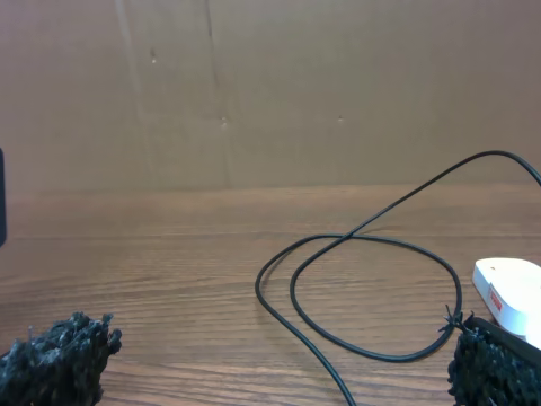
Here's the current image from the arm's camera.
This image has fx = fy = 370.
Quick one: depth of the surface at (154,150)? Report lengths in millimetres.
Estimated at 643 millimetres.
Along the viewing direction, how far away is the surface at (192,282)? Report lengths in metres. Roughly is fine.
It's 0.42 metres away.
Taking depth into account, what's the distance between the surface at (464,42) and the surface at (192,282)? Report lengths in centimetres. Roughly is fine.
I get 50 centimetres.
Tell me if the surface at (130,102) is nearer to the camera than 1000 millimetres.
yes
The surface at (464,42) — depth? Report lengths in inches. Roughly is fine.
Roughly 20 inches from the viewpoint.
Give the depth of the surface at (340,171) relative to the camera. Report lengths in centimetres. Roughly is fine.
62 centimetres or so.
